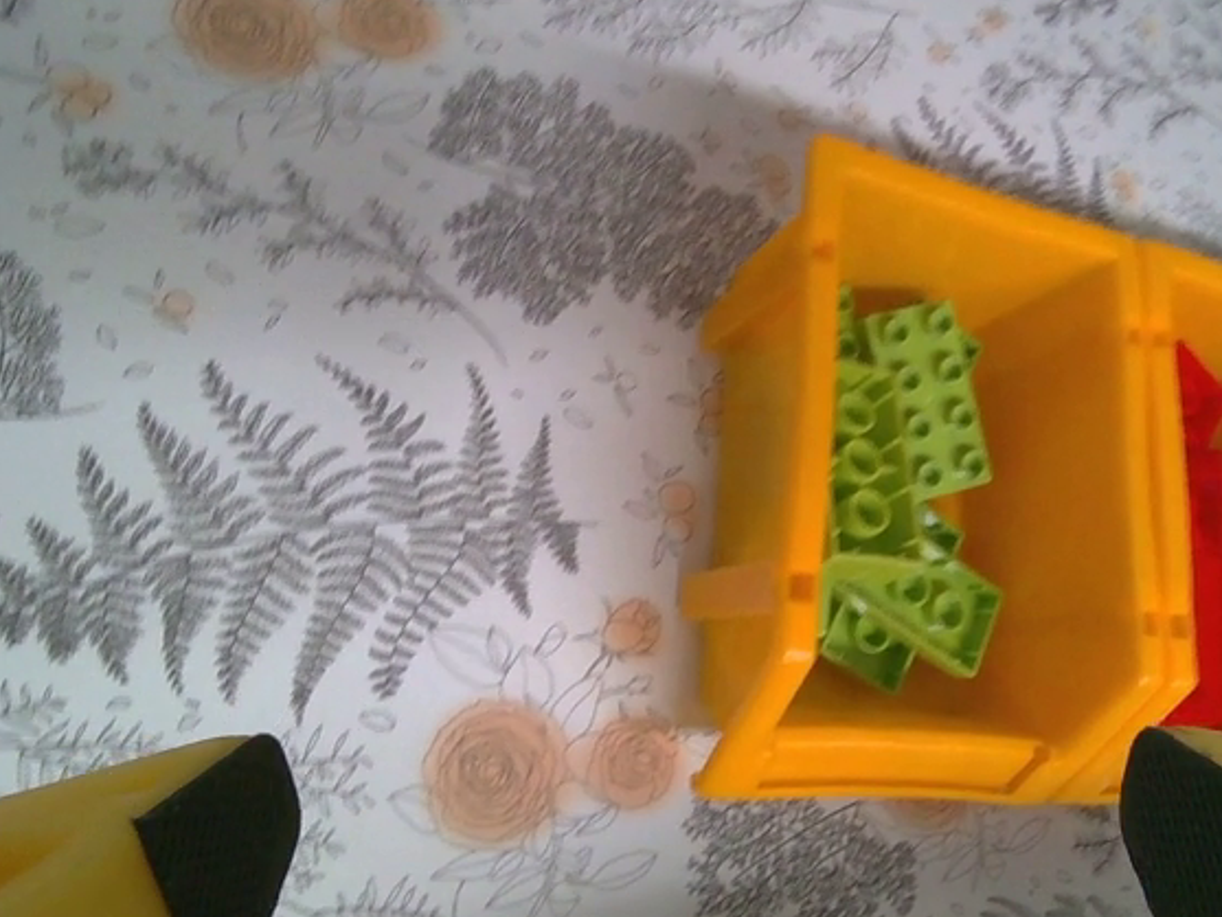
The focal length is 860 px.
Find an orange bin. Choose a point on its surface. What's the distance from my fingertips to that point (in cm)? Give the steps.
Where the fingertips would meet: at (706, 772), depth ≈ 9.4 cm
Orange bin: at (1073, 306), depth ≈ 27.6 cm
Ahead = object depth - fingertip depth = 27.6 - 9.4 = 18.2 cm
Right of the fingertips ≈ 12.3 cm
Down from the fingertips ≈ -8.4 cm
Straight-line distance = √(ahead² + right² + down²) = √(18.2² + 12.3² + (-8.4)²) = 23.5 cm
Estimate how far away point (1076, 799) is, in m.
0.269
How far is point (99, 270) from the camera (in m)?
0.233
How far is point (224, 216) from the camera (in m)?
0.248
